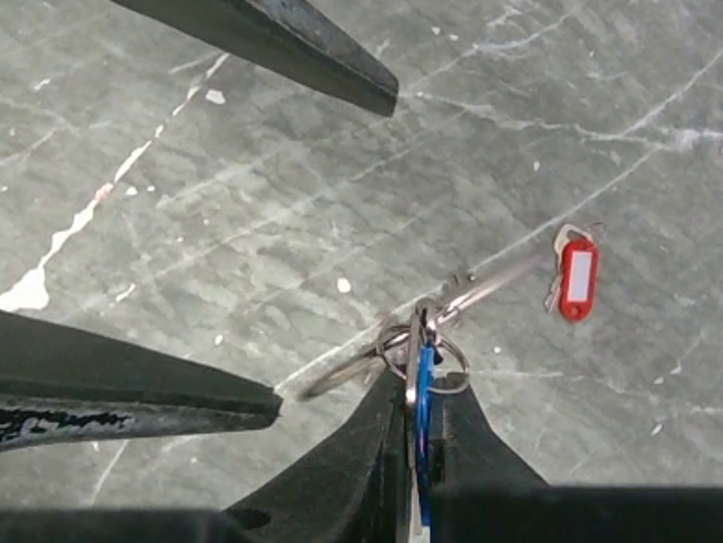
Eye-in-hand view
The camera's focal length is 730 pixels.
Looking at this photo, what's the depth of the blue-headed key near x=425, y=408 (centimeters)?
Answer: 11.6
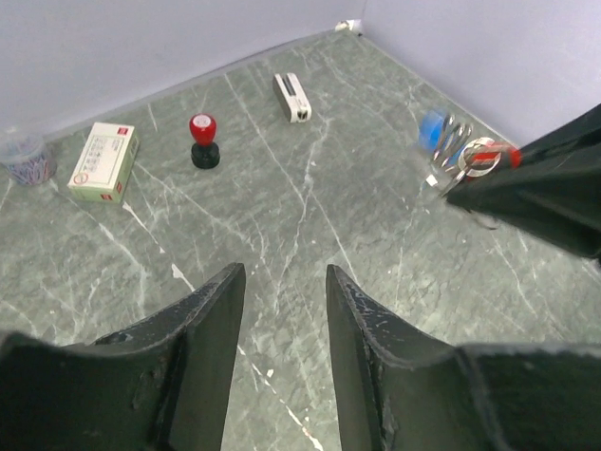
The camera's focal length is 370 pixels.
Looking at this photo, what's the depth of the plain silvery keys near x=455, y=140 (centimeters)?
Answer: 20.5
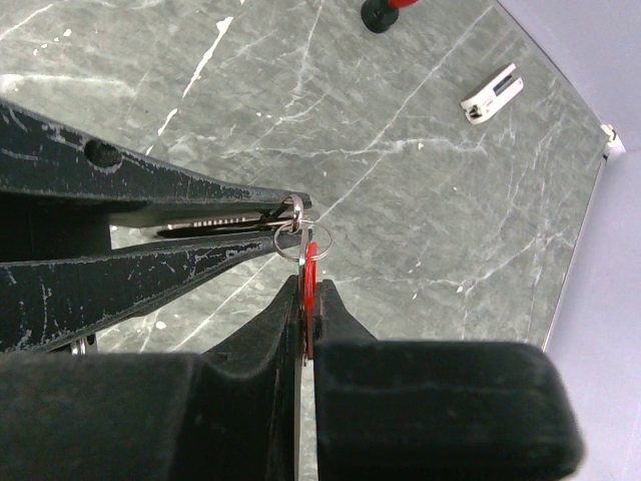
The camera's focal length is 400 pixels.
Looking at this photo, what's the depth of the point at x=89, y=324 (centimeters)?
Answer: 9.2
